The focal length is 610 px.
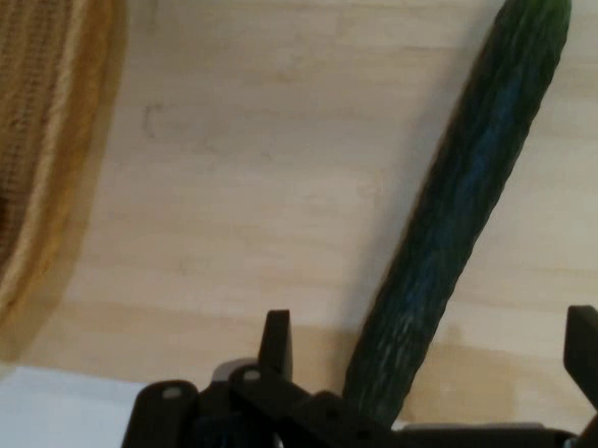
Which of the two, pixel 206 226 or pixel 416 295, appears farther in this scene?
pixel 206 226

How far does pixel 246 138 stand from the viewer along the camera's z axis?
38.5cm

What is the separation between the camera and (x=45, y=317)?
1.318 feet

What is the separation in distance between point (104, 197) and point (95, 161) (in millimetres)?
24

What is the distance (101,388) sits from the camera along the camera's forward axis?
0.39 meters

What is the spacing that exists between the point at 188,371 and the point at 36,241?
0.12 meters

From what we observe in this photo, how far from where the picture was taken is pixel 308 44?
15.05 inches

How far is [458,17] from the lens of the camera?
367 mm

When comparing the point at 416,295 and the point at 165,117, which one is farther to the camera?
the point at 165,117

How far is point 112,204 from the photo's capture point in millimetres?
399

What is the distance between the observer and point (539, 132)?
355 mm

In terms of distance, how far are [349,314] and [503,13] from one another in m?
0.19

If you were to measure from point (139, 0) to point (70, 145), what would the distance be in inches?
4.18

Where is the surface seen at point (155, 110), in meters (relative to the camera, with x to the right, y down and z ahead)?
(-0.092, -0.073, 0.398)

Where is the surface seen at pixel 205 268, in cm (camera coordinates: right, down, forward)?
(-5.8, 2.8, 38.5)

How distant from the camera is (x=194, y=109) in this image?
15.48 inches

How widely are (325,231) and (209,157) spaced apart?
8.8cm

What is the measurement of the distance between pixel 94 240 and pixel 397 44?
0.744 ft

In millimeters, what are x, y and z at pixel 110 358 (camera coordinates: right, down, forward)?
(-118, 85, 392)

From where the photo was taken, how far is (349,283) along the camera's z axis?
0.37m

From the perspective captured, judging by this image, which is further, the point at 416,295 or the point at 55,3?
the point at 55,3
